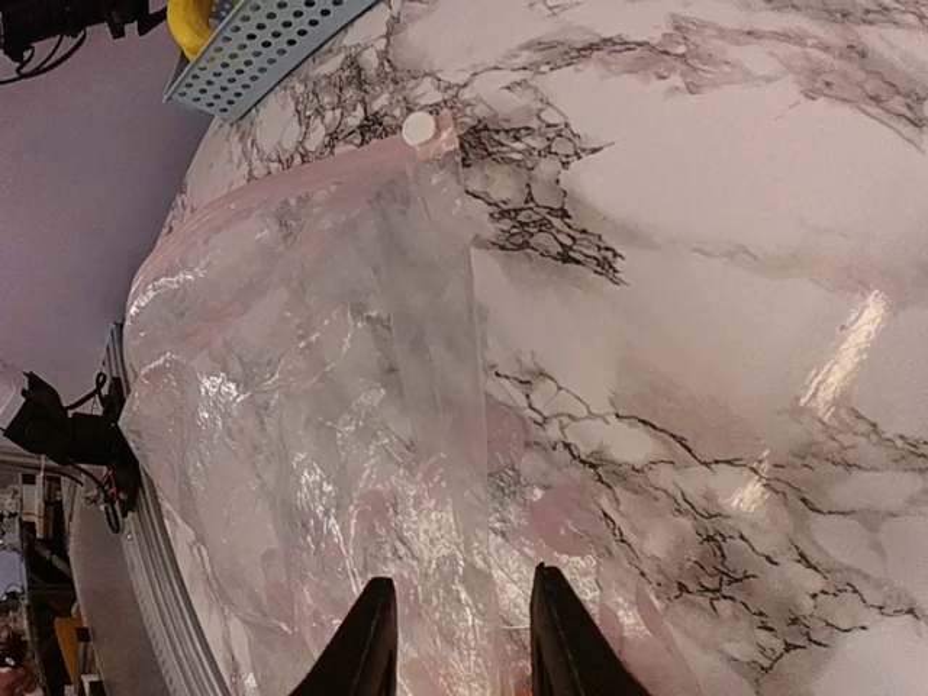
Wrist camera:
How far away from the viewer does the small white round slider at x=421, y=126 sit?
20.2 centimeters

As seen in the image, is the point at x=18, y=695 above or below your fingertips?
below

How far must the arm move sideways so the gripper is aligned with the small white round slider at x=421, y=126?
1.4 centimeters to the left

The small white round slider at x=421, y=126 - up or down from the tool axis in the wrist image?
up

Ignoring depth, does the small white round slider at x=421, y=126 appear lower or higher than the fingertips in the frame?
higher

